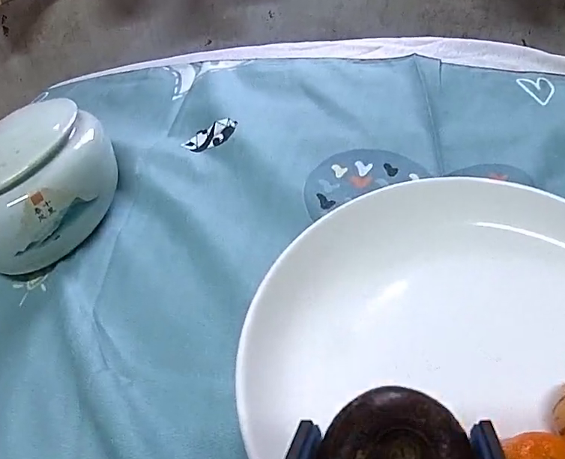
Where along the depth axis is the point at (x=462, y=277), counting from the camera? 9.9 inches
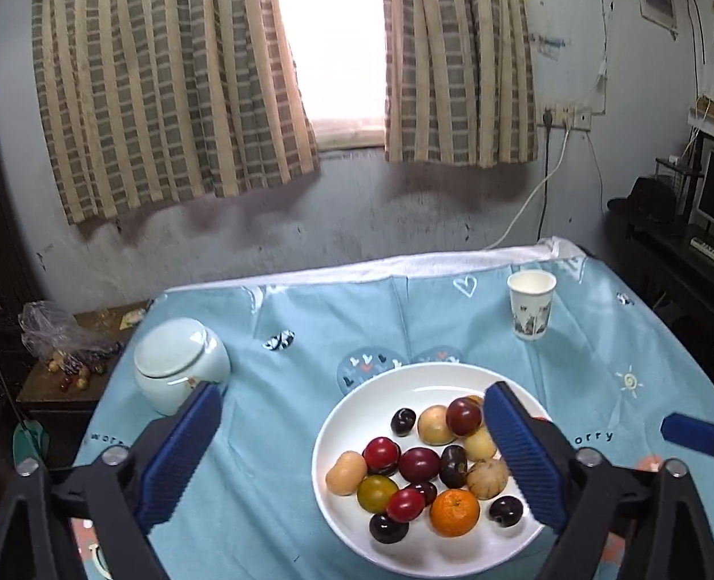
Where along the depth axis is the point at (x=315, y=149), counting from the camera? 37.0 inches
